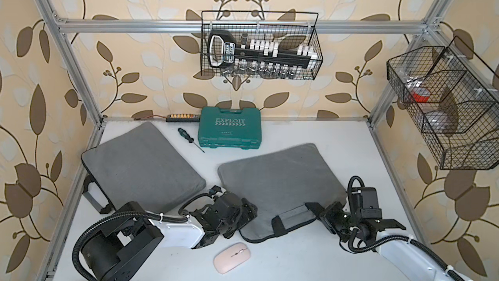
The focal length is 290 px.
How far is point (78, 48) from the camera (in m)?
1.02
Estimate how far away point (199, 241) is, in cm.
65.2
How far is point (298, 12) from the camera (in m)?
0.92
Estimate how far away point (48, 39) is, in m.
0.94
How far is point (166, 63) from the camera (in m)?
1.06
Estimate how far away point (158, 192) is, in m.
0.98
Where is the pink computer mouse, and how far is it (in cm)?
(231, 255), 85.2 cm
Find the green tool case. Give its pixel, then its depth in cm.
(220, 128), 115.2 cm
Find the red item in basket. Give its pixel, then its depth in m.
(418, 98), 0.836 m
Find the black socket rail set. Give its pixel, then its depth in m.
(221, 48), 0.860 m
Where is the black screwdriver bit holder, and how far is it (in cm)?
(171, 117), 122.3 cm
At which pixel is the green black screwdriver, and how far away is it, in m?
(181, 130), 1.175 m
